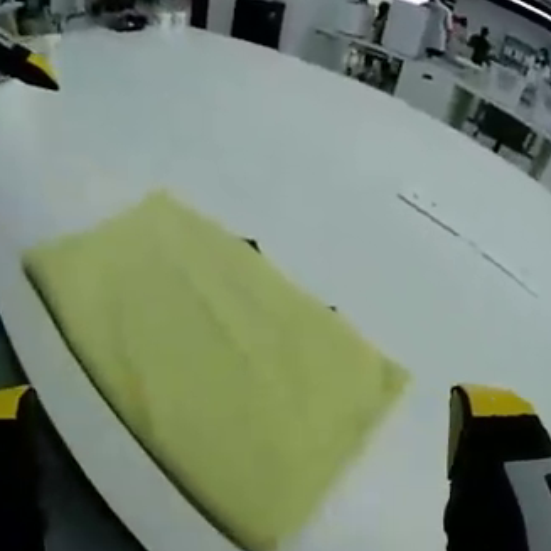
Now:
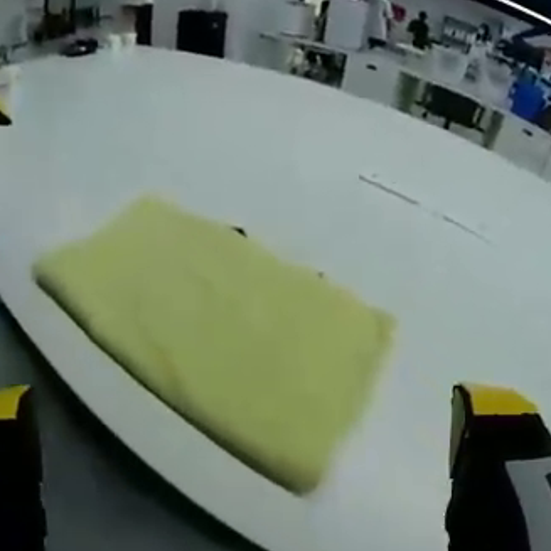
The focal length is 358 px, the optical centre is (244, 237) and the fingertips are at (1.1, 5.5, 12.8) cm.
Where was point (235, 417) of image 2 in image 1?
[199, 461]
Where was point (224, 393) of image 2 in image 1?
[194, 432]
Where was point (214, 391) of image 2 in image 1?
[183, 429]
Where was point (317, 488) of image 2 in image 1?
out of view
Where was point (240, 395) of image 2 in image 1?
[211, 437]
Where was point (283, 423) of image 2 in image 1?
[254, 478]
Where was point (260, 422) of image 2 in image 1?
[228, 471]
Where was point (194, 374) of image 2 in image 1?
[164, 404]
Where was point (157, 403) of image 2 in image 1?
[122, 430]
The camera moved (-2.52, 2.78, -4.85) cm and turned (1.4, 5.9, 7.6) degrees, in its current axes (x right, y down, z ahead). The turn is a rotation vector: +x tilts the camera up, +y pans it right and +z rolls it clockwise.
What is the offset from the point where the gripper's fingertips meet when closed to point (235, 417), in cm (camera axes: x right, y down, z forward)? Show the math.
In image 1: (199, 461)
Lens distortion: too large to triangulate
Depth by eye ≈ 26.3 cm
Right of the camera ≈ -0.8 cm
Down from the camera ≈ 14.5 cm
From the fingertips = (right, down, depth) - fingertips = (-0.8, 14.5, 26.3) - (1.1, 5.5, 12.8) = (-1.9, 9.0, 13.5) cm
Between the fingers? no
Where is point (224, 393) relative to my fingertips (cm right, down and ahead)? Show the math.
In image 1: (194, 432)
Lens distortion: too large to triangulate
Depth by eye ≈ 27.9 cm
Right of the camera ≈ -1.7 cm
Down from the camera ≈ 13.1 cm
From the fingertips = (right, down, depth) - fingertips = (-1.7, 13.1, 27.9) - (1.1, 5.5, 12.8) = (-2.8, 7.6, 15.1) cm
Between the fingers? no
